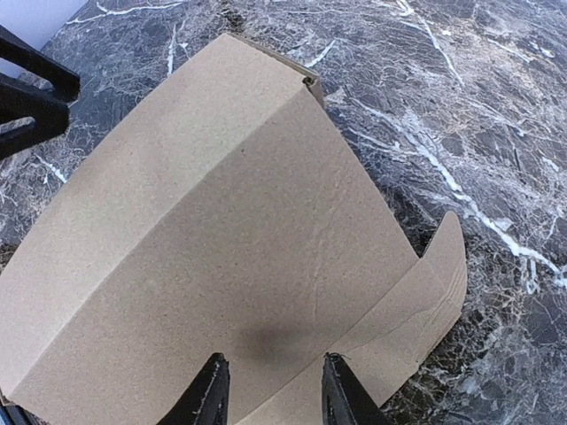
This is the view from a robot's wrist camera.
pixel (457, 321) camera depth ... 13.8 cm
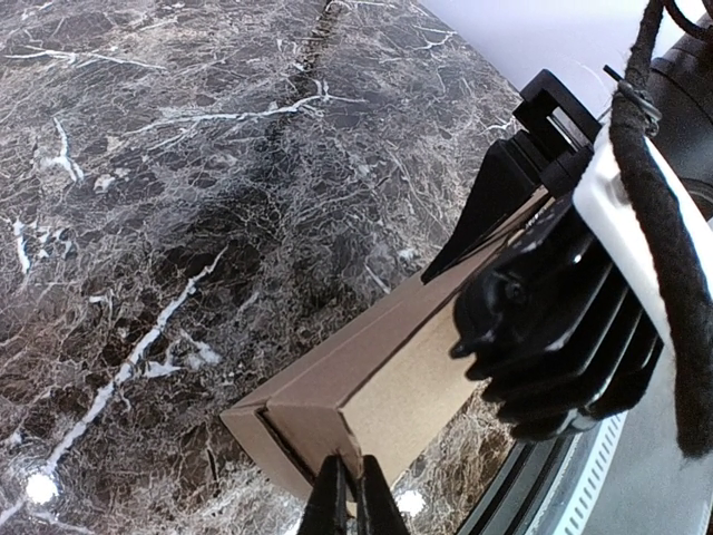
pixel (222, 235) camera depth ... 23.6 cm
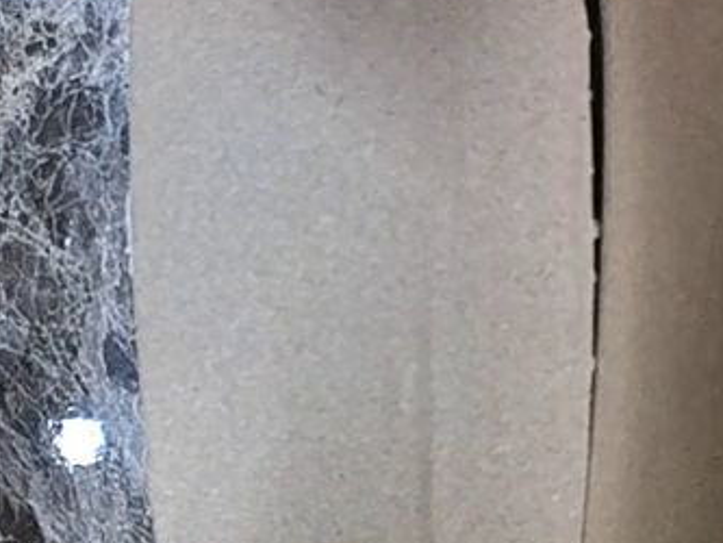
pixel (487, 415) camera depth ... 7.1 cm
